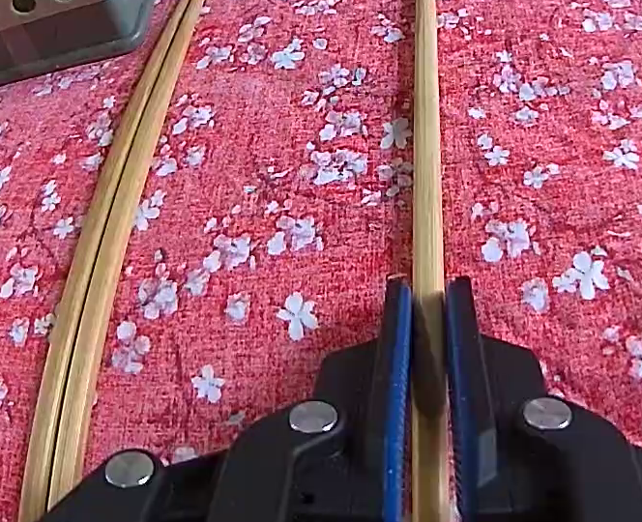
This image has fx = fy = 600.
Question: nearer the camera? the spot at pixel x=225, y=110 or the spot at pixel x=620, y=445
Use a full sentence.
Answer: Between the spot at pixel x=225, y=110 and the spot at pixel x=620, y=445, the one closer to the camera is the spot at pixel x=620, y=445.

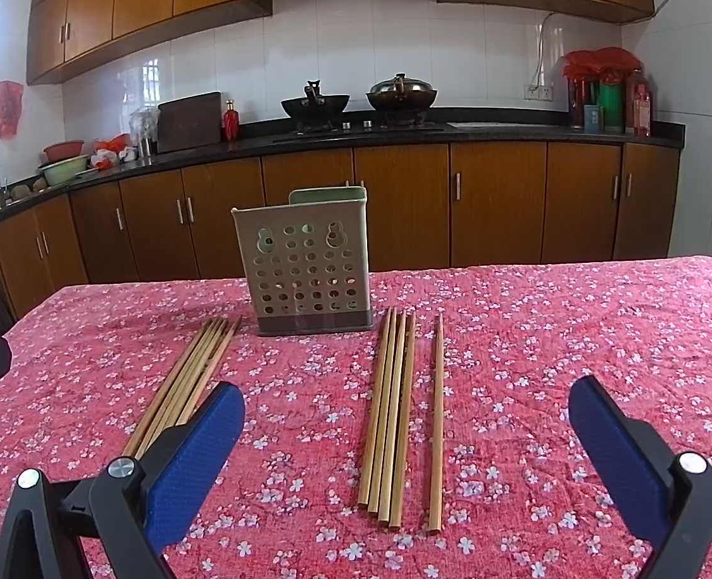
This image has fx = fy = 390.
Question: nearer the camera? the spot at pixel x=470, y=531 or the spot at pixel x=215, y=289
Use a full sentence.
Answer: Between the spot at pixel x=470, y=531 and the spot at pixel x=215, y=289, the one closer to the camera is the spot at pixel x=470, y=531.

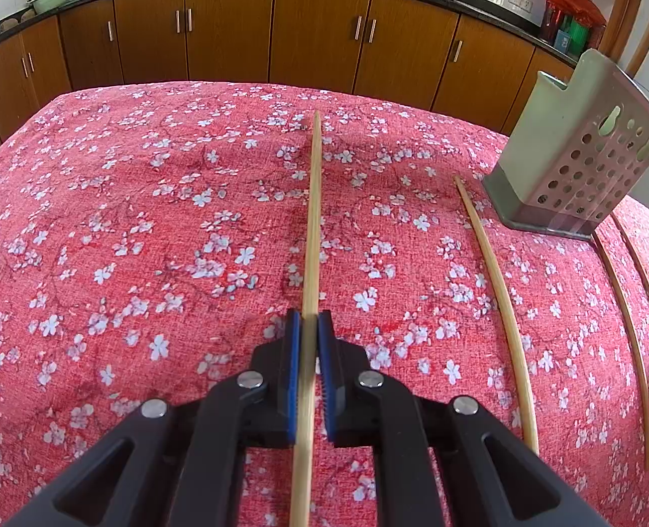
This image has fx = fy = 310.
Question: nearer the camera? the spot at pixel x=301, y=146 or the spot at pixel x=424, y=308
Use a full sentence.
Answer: Between the spot at pixel x=301, y=146 and the spot at pixel x=424, y=308, the one closer to the camera is the spot at pixel x=424, y=308.

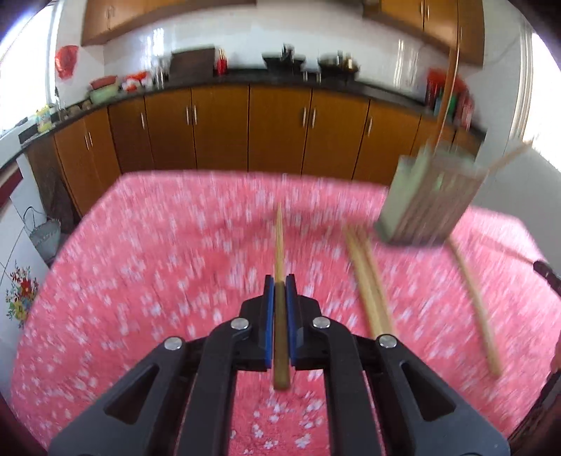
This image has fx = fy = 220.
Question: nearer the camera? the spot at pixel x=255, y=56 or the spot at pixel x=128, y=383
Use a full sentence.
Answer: Between the spot at pixel x=255, y=56 and the spot at pixel x=128, y=383, the one closer to the camera is the spot at pixel x=128, y=383.

